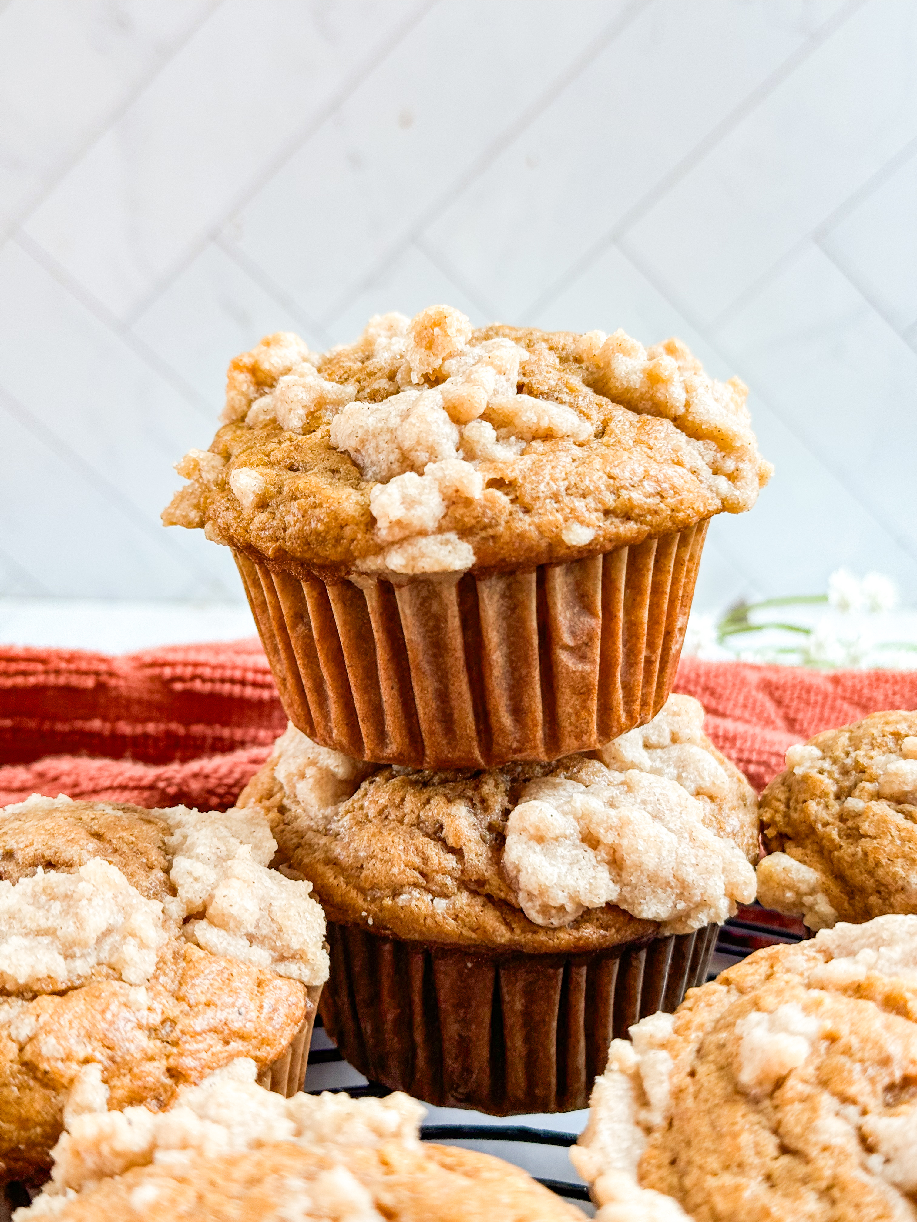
Q: What is the depth value of the muffin located at (471, 530)? Measure in m. Digits only.
A: 0.196
Q: The muffin located at (471, 530) from pixel (407, 833), distance? Measure in m. Digits only.
A: 0.051
Q: How far off is pixel (532, 582) from whoever took this picture? Measure in m. Digits only.
A: 0.206
Q: What's the camera depth reading for pixel (204, 919)? Measure in m. Digits only.
A: 0.206
Q: At what distance from the camera does the paper muffin liner located at (479, 654) appear? Measure in m. Digits only.
A: 0.212
Q: Give the 3D distance separating pixel (447, 668) and the paper muffin liner located at (479, 654). Measure in m. Digits only.
A: 0.005
Q: I'm wondering how far pixel (532, 582) is from pixel (204, 919). Measure in m. Digits only.
A: 0.064
Q: Give me the range from the camera to pixel (407, 833). Measure in m. Digits only.
A: 0.222
